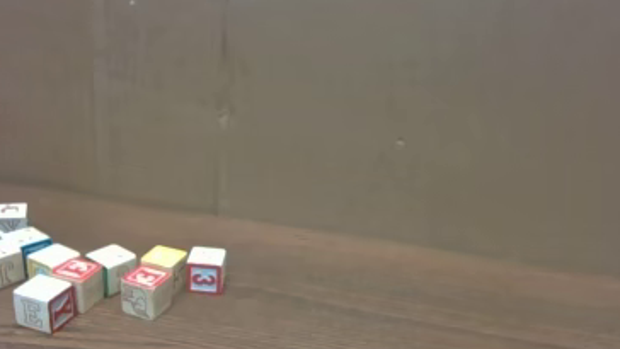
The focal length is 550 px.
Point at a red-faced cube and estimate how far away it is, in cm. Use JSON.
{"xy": [206, 257], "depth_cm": 47.5}
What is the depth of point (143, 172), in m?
0.637
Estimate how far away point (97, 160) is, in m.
0.639
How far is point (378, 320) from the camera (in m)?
0.471
